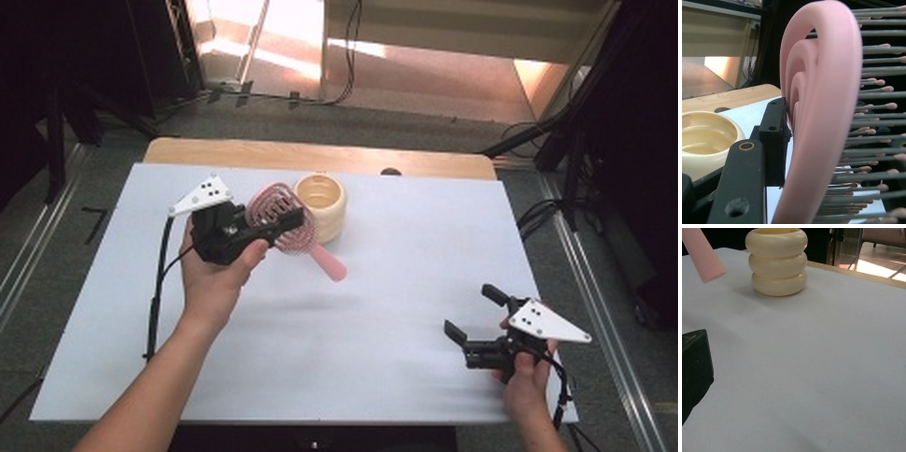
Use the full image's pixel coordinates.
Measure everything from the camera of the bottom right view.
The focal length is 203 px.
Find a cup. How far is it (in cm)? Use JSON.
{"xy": [778, 261], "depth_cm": 31.9}
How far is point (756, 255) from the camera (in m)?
0.326
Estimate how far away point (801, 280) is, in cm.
35.7
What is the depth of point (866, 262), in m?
3.023
